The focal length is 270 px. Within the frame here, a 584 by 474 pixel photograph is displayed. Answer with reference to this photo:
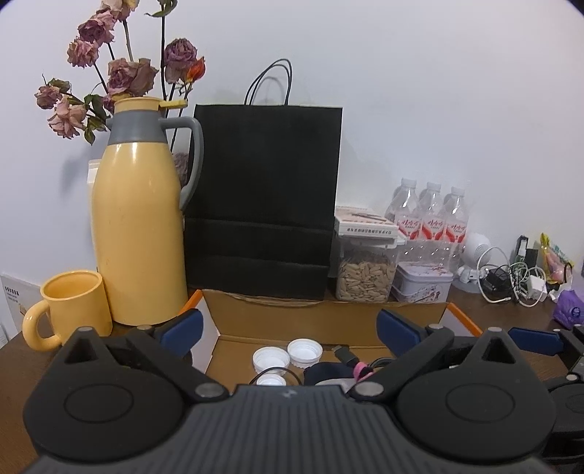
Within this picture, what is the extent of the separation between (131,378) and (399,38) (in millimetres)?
689

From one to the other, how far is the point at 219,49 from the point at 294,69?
6.75 inches

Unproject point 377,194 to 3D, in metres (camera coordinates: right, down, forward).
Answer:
(0.184, -0.104, 0.547)

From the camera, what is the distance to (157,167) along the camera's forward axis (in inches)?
12.34

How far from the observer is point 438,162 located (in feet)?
1.71

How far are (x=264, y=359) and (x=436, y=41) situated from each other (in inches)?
28.58

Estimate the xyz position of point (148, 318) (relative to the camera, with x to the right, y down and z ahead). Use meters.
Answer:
(-0.198, 0.104, 0.332)

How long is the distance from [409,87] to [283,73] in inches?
10.70

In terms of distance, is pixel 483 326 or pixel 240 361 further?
pixel 483 326

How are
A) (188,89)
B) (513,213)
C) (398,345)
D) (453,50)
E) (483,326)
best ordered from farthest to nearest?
1. (513,213)
2. (453,50)
3. (483,326)
4. (188,89)
5. (398,345)

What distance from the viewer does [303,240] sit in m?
0.45

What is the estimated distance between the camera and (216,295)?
0.32 m

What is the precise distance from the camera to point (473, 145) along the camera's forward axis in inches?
19.97

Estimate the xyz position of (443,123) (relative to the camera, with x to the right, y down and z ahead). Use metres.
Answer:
(0.341, -0.269, 0.498)

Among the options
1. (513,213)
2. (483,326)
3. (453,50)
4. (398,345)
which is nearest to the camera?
(398,345)

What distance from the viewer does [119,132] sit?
287 millimetres

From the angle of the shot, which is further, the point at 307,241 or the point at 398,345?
the point at 307,241

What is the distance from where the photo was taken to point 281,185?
1.421 feet

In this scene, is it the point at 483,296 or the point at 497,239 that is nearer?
the point at 483,296

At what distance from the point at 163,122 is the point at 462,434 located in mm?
399

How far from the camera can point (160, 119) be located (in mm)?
309

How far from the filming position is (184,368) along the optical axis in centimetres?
6.8

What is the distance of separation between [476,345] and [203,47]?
0.65m
